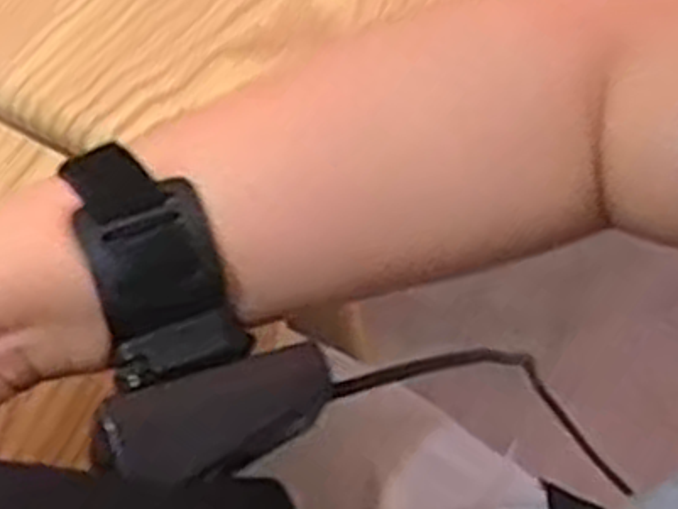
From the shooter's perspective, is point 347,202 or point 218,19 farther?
point 218,19

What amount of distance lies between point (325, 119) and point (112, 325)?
0.085 m

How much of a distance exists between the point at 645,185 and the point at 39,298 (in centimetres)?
18.1

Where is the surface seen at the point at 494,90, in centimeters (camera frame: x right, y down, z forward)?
(4.6, -4.9, 35.3)

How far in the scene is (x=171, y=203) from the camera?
0.324 metres

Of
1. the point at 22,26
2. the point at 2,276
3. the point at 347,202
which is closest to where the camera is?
the point at 2,276

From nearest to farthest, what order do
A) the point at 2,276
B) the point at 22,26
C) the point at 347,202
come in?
the point at 2,276 → the point at 347,202 → the point at 22,26

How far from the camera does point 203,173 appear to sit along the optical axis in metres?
0.332

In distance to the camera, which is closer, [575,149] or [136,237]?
[136,237]

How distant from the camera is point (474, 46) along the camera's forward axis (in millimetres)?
353

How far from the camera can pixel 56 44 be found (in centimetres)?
47.4

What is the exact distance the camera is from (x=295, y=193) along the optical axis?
342 millimetres

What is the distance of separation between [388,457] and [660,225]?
262 millimetres

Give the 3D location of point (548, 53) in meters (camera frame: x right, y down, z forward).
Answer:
(0.062, -0.060, 0.355)

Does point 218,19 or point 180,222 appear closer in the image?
point 180,222

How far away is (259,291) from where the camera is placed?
342 millimetres

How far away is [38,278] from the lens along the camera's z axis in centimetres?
31.6

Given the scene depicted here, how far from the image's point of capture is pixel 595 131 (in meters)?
0.356

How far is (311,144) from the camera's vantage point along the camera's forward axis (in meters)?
0.344

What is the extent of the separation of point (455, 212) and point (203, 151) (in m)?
0.079

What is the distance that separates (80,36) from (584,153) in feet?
0.730

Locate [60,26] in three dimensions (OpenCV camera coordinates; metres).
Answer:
(-0.115, -0.094, 0.480)

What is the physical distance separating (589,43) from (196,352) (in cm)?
14.9
